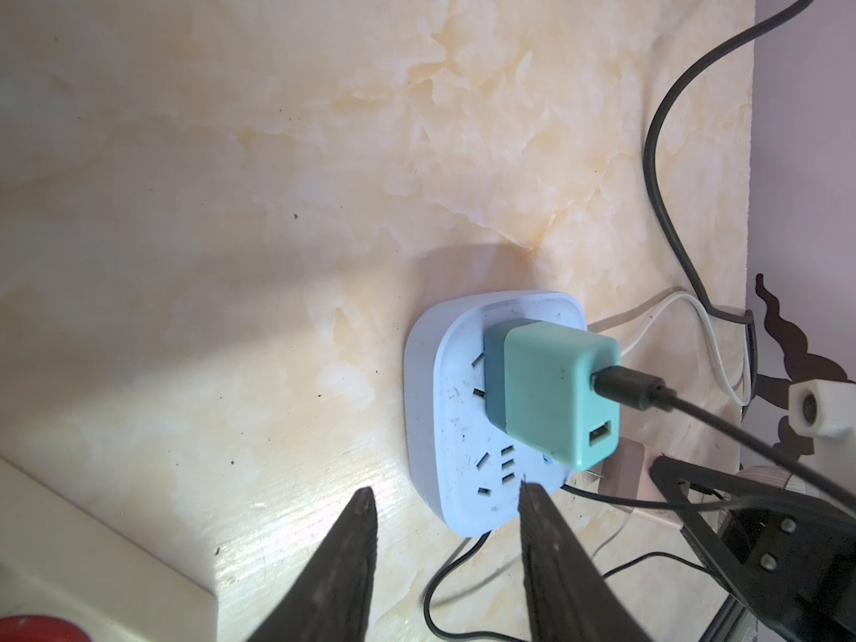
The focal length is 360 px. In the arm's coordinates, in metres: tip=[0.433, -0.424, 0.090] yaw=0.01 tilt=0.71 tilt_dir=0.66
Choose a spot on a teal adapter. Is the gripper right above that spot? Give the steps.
Teal adapter: pixel (554, 390)
Going straight down, the gripper lands at: (349, 427)
Gap right in the picture: about 0.046 m
Gap up in the picture: about 0.024 m
Picture right, in the arm's axes = (cos(yaw), sin(yaw)) = (cos(0.01), sin(0.01)) = (1.000, 0.010)
Picture up, in the arm's axes = (-sin(yaw), cos(yaw)) = (-0.010, 1.000)
Move = gap right * picture right + gap up * picture up = 0.046 * (1.000, 0.010) + 0.024 * (-0.010, 1.000) = (0.046, 0.024) m
Target = tip + move = (0.433, -0.424) + (0.046, 0.024) = (0.479, -0.400) m
Length of the move = sqrt(0.046^2 + 0.024^2) = 0.052 m
Lined up (within 0.02 m)? 0.052 >= 0.02, so no
